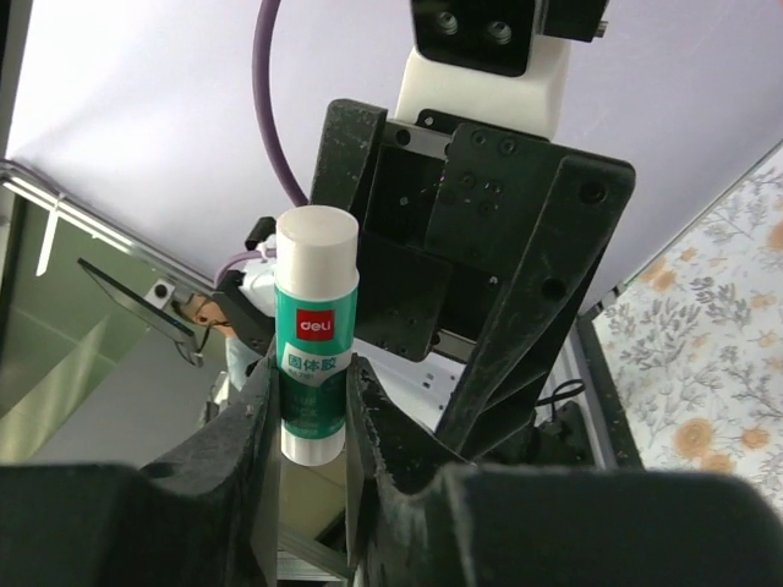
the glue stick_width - 2 centimetres
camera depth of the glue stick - 11 centimetres
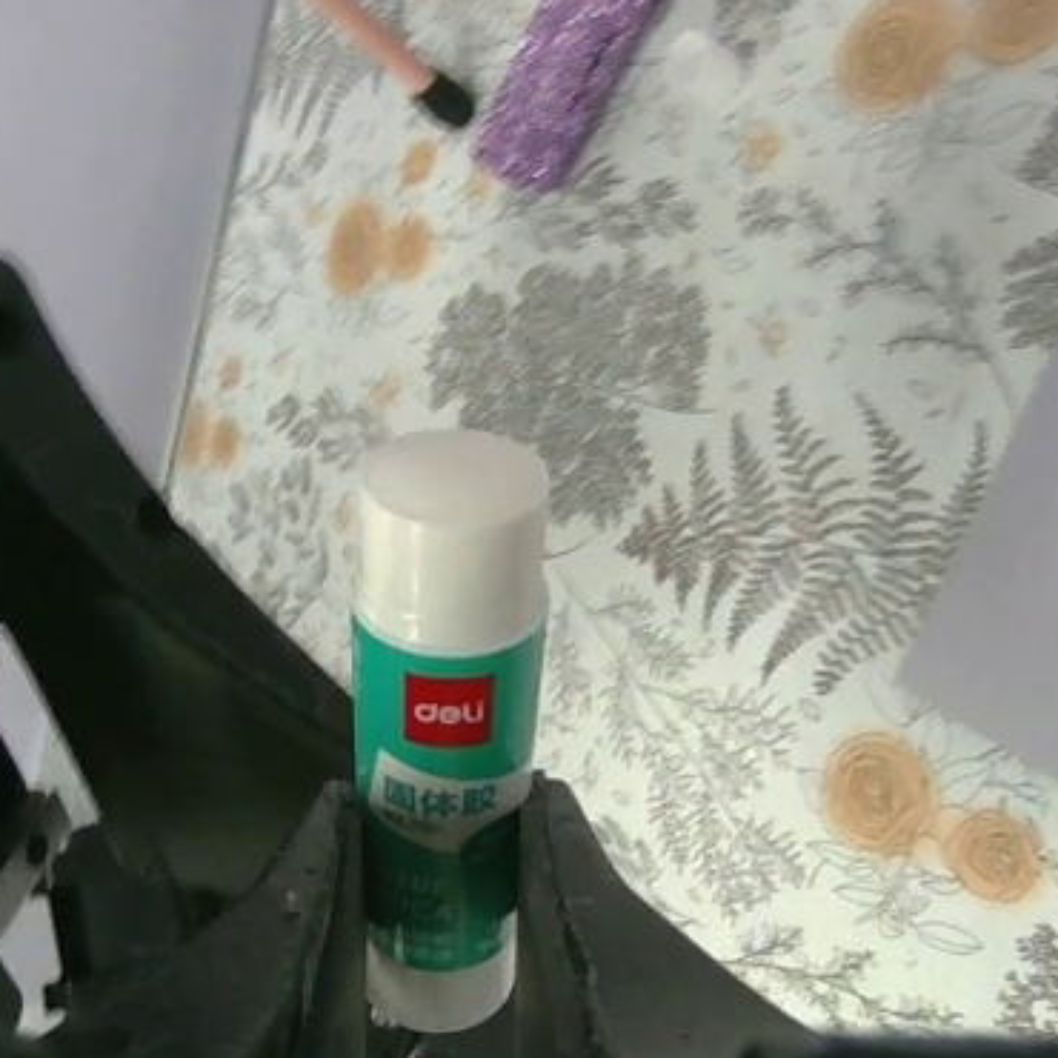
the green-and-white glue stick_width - 2 centimetres
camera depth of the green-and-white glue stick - 11 centimetres
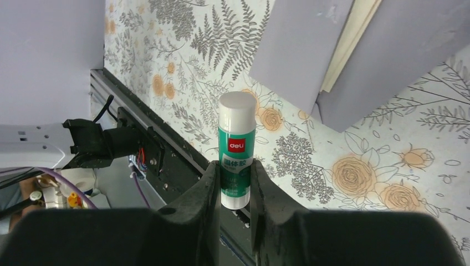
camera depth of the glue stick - 11 centimetres
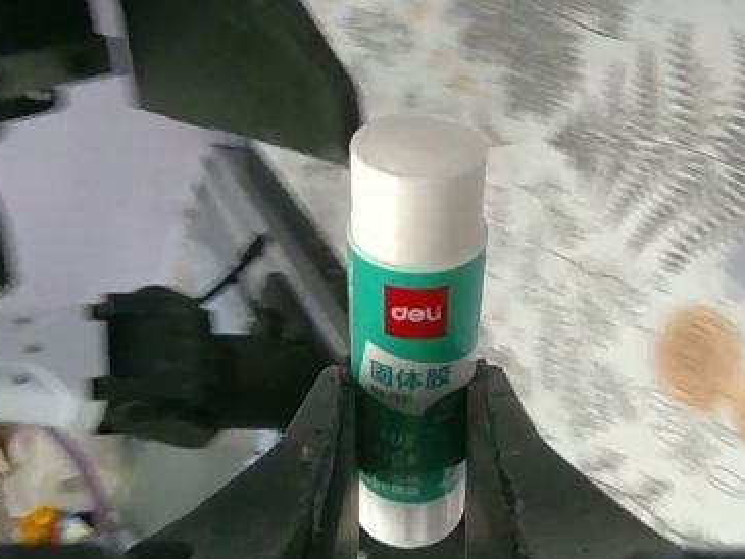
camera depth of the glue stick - 11 centimetres
